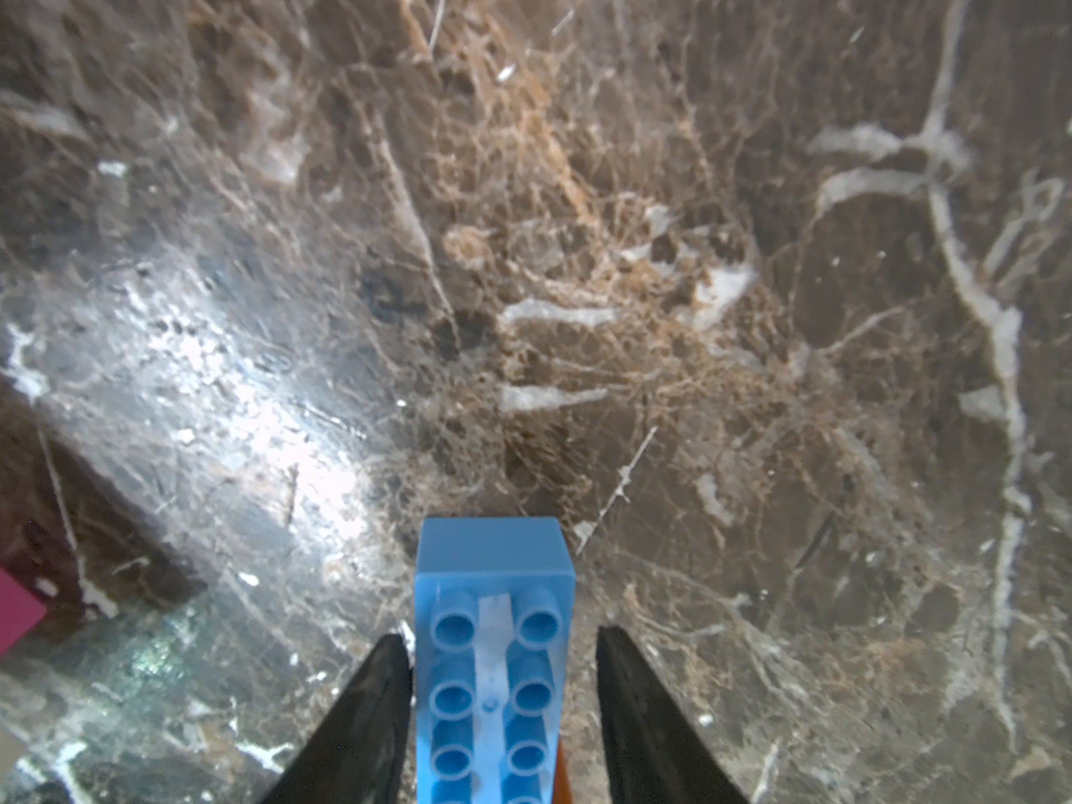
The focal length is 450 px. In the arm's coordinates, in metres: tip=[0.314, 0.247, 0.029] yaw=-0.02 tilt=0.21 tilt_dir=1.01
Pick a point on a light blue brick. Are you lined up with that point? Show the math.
Light blue brick: at (491, 557)
Spot straight below the gripper: (504, 659)
Gap right in the picture ≈ -0.002 m
Gap up in the picture ≈ 0.021 m
Picture right, in the arm's axes = (cos(yaw), sin(yaw)) = (cos(-0.02), sin(-0.02)) = (1.000, -0.020)
Picture up, in the arm's axes = (-sin(yaw), cos(yaw)) = (0.020, 1.000)
Move = gap right × picture right + gap up × picture up = -0.002 × (1.000, -0.020) + 0.021 × (0.020, 1.000) = (-0.002, 0.021) m
Goal = tip + move = (0.314, 0.247) + (-0.002, 0.021) = (0.312, 0.268) m
Length of the move = √((-0.002)² + 0.021²) = 0.021 m
Lined up (within 0.02 m)? 0.021 ≥ 0.02, so no
